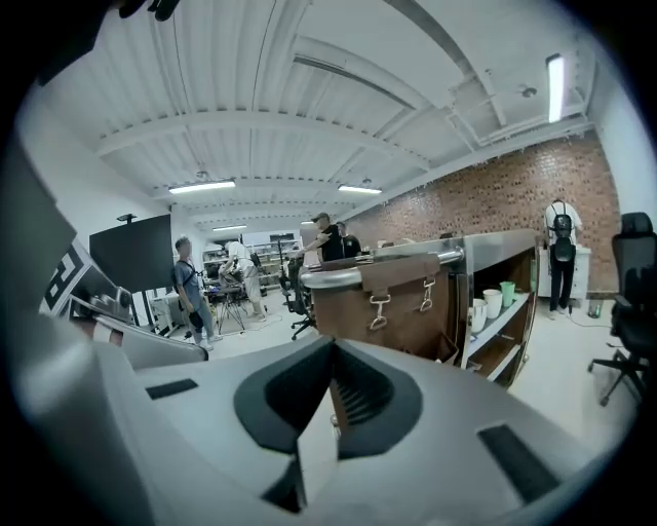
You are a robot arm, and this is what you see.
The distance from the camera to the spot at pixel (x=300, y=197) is 427 centimeters.
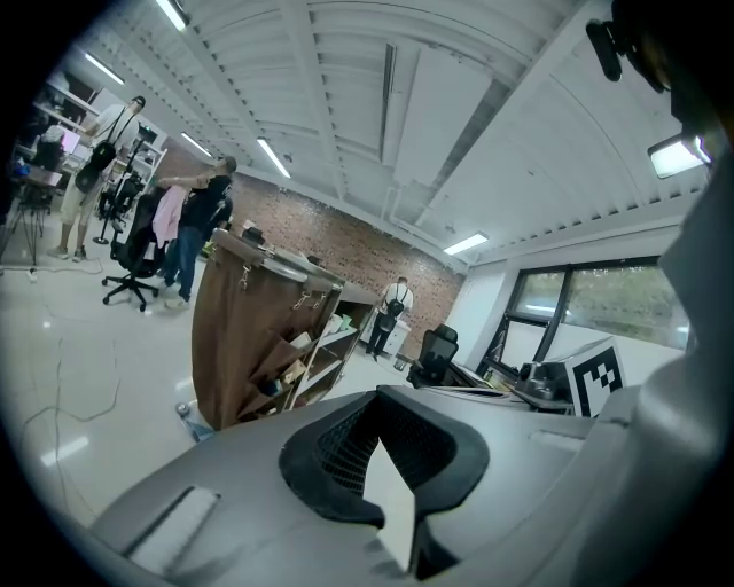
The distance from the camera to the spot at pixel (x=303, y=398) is 107 centimeters.
